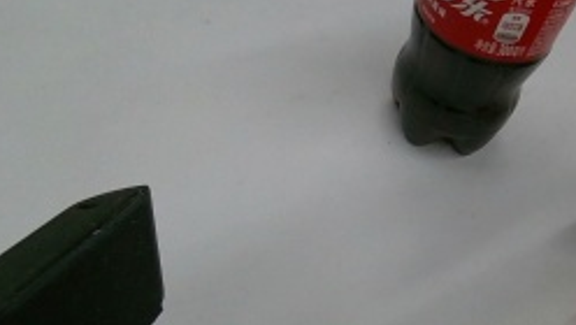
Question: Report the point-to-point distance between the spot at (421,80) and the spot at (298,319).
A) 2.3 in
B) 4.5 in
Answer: B

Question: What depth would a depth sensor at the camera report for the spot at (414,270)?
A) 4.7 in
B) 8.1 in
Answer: B

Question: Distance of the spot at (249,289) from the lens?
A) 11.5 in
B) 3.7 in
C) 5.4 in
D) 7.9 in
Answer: D

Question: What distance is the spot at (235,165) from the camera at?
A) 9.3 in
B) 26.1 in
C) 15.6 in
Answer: A

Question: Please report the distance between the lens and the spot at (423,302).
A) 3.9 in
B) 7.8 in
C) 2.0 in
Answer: B

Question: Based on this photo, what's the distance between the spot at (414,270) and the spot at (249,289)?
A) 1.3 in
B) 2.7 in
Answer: B

